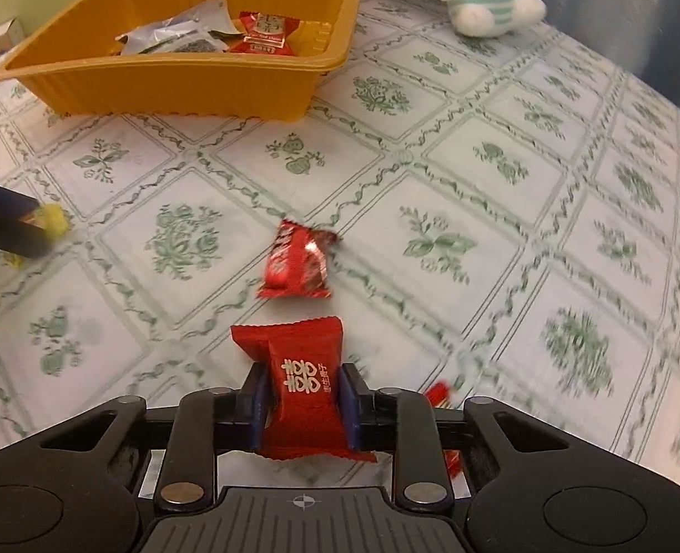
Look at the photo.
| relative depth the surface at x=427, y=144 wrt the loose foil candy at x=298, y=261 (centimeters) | 7.3 |
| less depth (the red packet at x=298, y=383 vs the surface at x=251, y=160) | red packet at x=298, y=383 |
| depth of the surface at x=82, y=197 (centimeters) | 22.1 |
